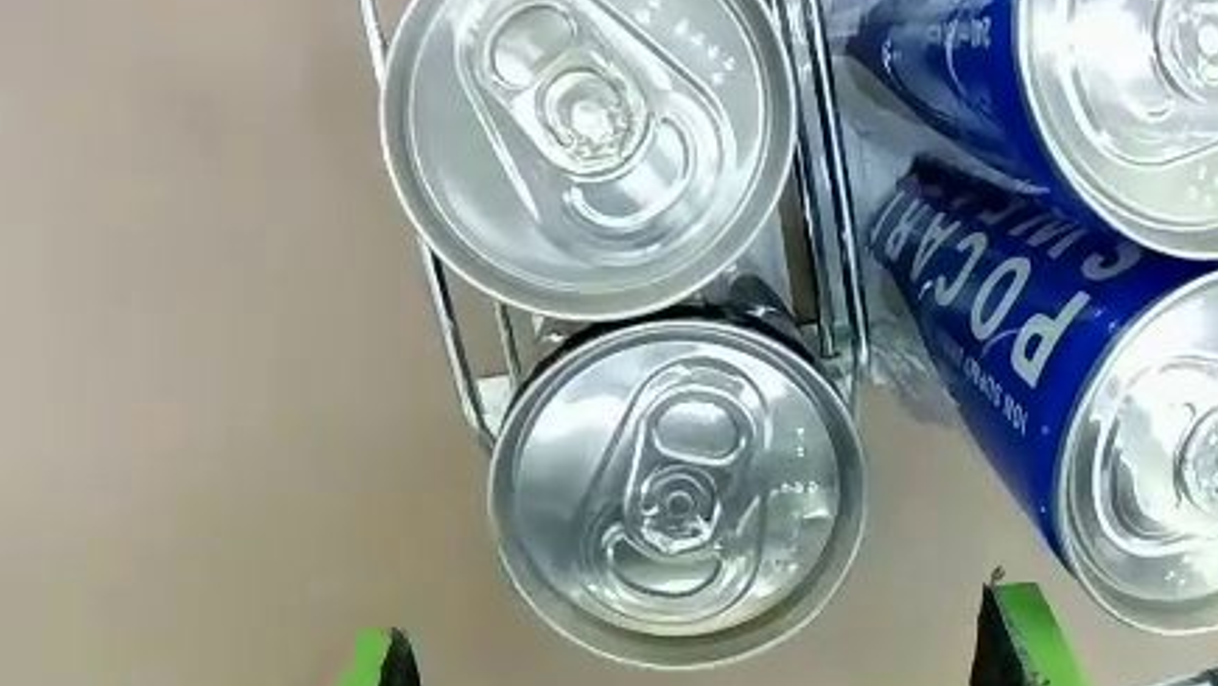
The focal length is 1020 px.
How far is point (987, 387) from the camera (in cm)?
14.2
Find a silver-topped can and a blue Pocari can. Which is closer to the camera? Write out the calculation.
Silver-topped can: at (676, 480), depth: about 13.4 cm
Blue Pocari can: at (1124, 32), depth: about 10.0 cm
Depths: 10.0 < 13.4
Closer: blue Pocari can
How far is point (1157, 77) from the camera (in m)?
0.101
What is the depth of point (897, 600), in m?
0.277
